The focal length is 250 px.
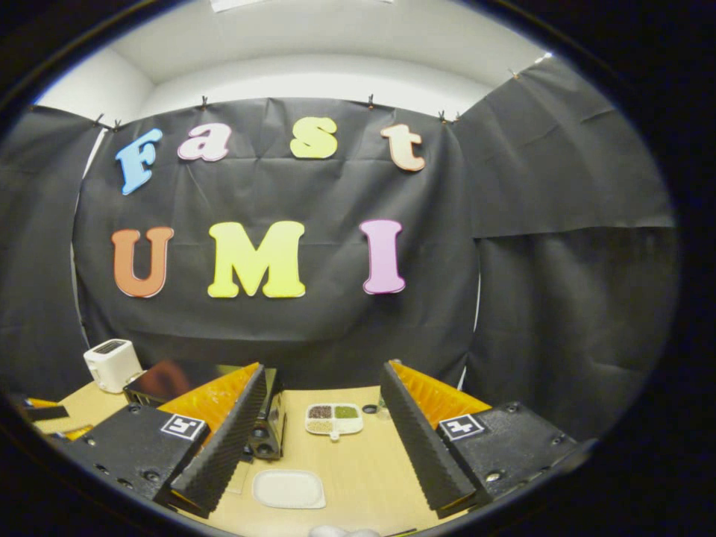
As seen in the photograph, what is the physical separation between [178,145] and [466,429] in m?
1.145

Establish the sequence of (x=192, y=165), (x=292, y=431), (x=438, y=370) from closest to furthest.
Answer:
1. (x=292, y=431)
2. (x=192, y=165)
3. (x=438, y=370)

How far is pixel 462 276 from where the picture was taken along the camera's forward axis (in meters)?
0.951

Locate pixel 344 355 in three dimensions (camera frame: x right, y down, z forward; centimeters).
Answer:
(-4.3, 36.6, 83.2)

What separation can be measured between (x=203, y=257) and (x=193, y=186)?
32.0 cm

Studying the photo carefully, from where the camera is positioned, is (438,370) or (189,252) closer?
(189,252)

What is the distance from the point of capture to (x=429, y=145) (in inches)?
36.72

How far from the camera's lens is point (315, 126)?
0.821m

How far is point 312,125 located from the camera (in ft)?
2.682

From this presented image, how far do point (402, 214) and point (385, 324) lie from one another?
0.476 metres

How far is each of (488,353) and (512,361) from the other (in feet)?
0.475

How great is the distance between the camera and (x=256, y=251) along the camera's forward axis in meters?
0.770

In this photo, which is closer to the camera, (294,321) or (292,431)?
(292,431)

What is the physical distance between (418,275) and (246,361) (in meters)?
0.747

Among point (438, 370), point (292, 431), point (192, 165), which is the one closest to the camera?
point (292, 431)

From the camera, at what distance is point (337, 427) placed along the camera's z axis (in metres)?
0.516

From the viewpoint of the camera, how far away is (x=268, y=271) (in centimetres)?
78.4

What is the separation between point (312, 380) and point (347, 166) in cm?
94.4

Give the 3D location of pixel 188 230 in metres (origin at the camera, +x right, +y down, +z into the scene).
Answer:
(-0.589, -0.161, 0.672)

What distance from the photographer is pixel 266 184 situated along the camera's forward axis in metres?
0.776

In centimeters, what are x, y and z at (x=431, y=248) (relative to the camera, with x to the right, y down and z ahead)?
(30.2, -9.1, 93.9)

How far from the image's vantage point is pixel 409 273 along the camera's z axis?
2.975 feet

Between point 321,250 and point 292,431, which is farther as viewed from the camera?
point 321,250
